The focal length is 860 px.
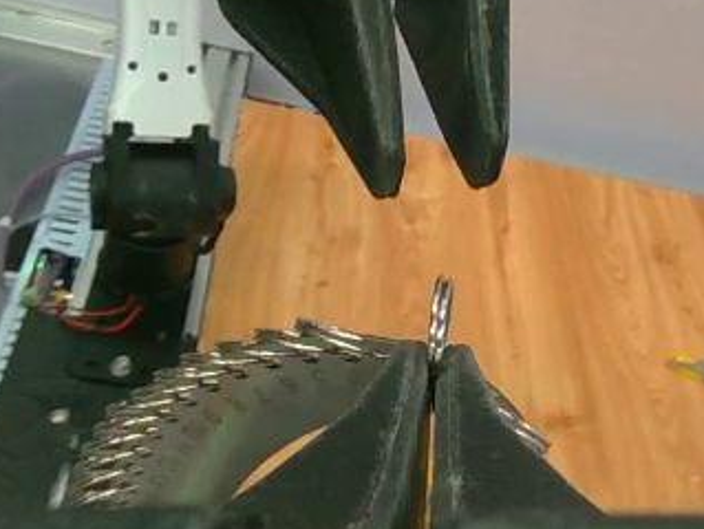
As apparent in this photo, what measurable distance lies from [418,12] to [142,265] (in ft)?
1.51

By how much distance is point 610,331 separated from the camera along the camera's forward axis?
2.458 feet

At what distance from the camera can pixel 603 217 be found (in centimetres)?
85.5

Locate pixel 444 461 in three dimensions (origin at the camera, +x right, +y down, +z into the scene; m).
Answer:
(0.010, 0.021, 0.092)

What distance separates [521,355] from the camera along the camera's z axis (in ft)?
2.32

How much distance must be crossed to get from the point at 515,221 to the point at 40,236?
414mm

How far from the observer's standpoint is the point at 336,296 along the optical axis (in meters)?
0.71

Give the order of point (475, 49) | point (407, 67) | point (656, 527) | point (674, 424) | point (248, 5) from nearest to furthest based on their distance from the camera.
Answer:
point (656, 527) → point (475, 49) → point (248, 5) → point (674, 424) → point (407, 67)

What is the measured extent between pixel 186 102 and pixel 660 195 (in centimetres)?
56.5

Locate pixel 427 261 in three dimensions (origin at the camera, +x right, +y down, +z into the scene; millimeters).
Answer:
(67, -3, 756)

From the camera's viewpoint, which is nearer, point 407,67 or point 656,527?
point 656,527

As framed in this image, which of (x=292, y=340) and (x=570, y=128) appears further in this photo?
(x=570, y=128)

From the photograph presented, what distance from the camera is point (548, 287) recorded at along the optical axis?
0.77m

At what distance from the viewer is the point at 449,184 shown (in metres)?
0.83

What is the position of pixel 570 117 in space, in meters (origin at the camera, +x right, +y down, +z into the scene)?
(0.239, -0.161, 0.917)

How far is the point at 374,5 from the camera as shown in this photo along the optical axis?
154mm

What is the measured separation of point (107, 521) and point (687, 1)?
888mm

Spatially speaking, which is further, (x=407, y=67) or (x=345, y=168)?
(x=407, y=67)

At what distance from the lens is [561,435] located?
66.1cm

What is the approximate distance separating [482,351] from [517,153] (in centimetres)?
33.2

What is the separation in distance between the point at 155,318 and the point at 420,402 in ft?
1.80

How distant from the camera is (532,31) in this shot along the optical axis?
2.777 feet

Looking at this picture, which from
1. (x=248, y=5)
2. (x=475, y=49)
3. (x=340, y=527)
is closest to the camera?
(x=340, y=527)
